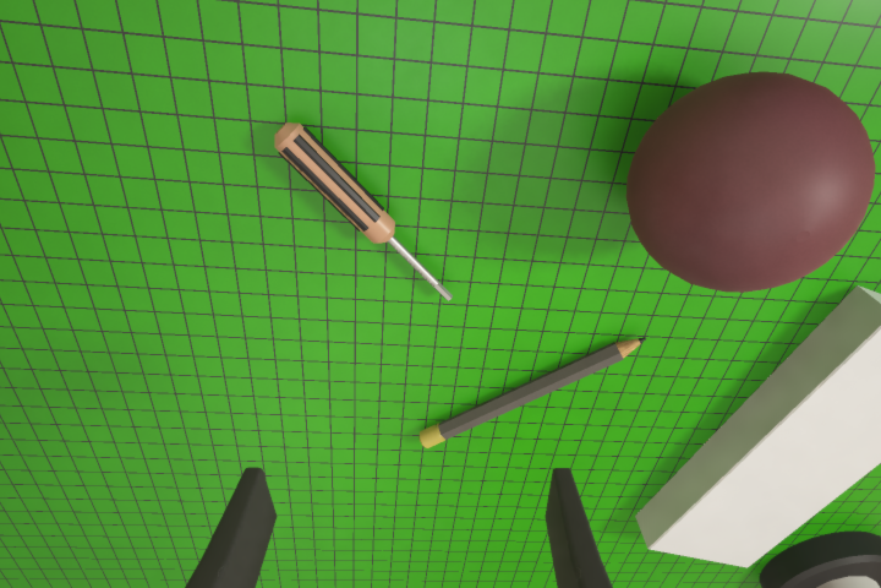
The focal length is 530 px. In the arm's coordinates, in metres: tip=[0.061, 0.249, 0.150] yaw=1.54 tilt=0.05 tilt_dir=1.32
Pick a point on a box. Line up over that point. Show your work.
Box: pixel (810, 430)
Going straight down, the gripper lands at: (411, 260)
Offset right in the picture ≈ 0.197 m
Offset up in the picture ≈ -0.091 m
Picture right, in the arm's axes = (cos(yaw), sin(yaw)) = (cos(1.54), sin(1.54)) = (0.031, 1.000)
Picture up, in the arm's axes = (-sin(yaw), cos(yaw)) = (-1.000, 0.031)
Move = offset right · picture right + offset up · picture up = 0.197 · (0.031, 1.000) + (-0.091) · (-1.000, 0.031) = (0.097, 0.194) m
Target = tip + move = (0.061, 0.249) + (0.097, 0.194) = (0.158, 0.443) m
Distance to move = √(0.097² + 0.194²) = 0.217 m
Lined up before the move (within 0.02 m)? 0.217 ≥ 0.02, so no
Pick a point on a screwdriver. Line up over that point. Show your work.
Screwdriver: pixel (344, 191)
Going straight down, the gripper lands at: (411, 260)
Offset right in the picture ≈ -0.022 m
Offset up in the picture ≈ 0.037 m
Picture right, in the arm's axes = (cos(yaw), sin(yaw)) = (cos(1.54), sin(1.54)) = (0.031, 1.000)
Picture up, in the arm's axes = (-sin(yaw), cos(yaw)) = (-1.000, 0.031)
Move = offset right · picture right + offset up · picture up = -0.022 · (0.031, 1.000) + 0.037 · (-1.000, 0.031) = (-0.038, -0.021) m
Target = tip + move = (0.061, 0.249) + (-0.038, -0.021) = (0.023, 0.228) m
Distance to move = √((-0.038)² + (-0.021)²) = 0.043 m
Lined up before the move (within 0.02 m)? 0.043 ≥ 0.02, so no
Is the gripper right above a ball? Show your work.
Ball: pixel (750, 181)
Going straight down, the gripper lands at: (411, 260)
Offset right in the picture ≈ 0.095 m
Offset up in the picture ≈ 0.059 m
Picture right, in the arm's axes = (cos(yaw), sin(yaw)) = (cos(1.54), sin(1.54)) = (0.031, 1.000)
Picture up, in the arm's axes = (-sin(yaw), cos(yaw)) = (-1.000, 0.031)
Move = offset right · picture right + offset up · picture up = 0.095 · (0.031, 1.000) + 0.059 · (-1.000, 0.031) = (-0.056, 0.097) m
Target = tip + move = (0.061, 0.249) + (-0.056, 0.097) = (0.005, 0.346) m
Distance to move = √((-0.056)² + 0.097²) = 0.112 m
Lined up (within 0.02 m)? 0.112 ≥ 0.02, so no
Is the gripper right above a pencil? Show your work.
Pencil: pixel (529, 391)
Going straight down, the gripper lands at: (411, 260)
Offset right in the picture ≈ 0.056 m
Offset up in the picture ≈ -0.072 m
Picture right, in the arm's axes = (cos(yaw), sin(yaw)) = (cos(1.54), sin(1.54)) = (0.031, 1.000)
Picture up, in the arm's axes = (-sin(yaw), cos(yaw)) = (-1.000, 0.031)
Move = offset right · picture right + offset up · picture up = 0.056 · (0.031, 1.000) + (-0.072) · (-1.000, 0.031) = (0.074, 0.054) m
Target = tip + move = (0.061, 0.249) + (0.074, 0.054) = (0.135, 0.303) m
Distance to move = √(0.074² + 0.054²) = 0.092 m
Lined up (within 0.02 m)? 0.092 ≥ 0.02, so no
